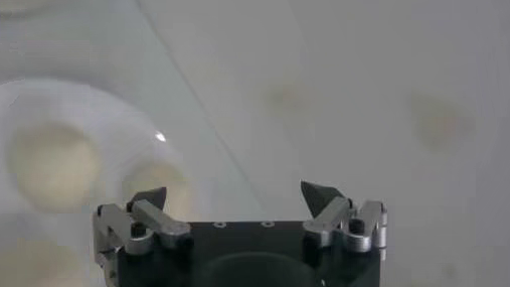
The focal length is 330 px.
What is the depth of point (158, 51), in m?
0.604
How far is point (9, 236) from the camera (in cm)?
25.8
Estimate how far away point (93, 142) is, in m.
0.371
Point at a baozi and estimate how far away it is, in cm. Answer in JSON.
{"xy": [52, 165], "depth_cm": 31.9}
